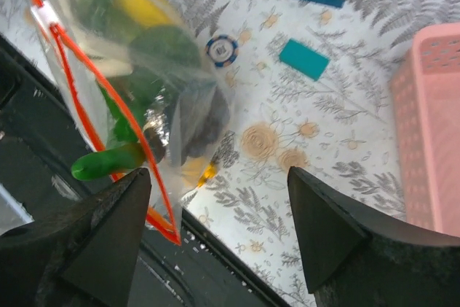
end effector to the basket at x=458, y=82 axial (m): 0.164
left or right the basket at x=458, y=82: right
